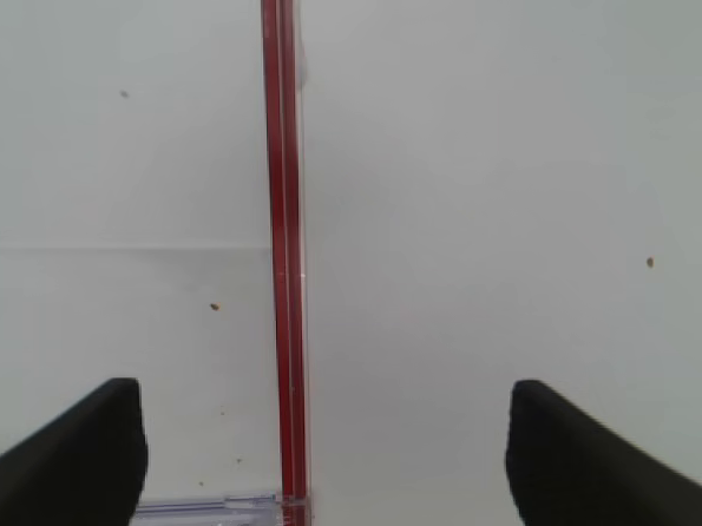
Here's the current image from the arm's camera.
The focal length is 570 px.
1. How far past the fingertips, in the pointing direction, is the red strip at 275,20? Tell me briefly.
109 millimetres forward.
2. Seen from my wrist camera, is the red strip at 275,20 above or below my line, and how far? Tell me briefly.
Target offset 79 millimetres up.
3. By how much, and which way, is the red strip at 275,20 off to the side of the gripper? Tell me briefly.
Around 16 millimetres to the left.
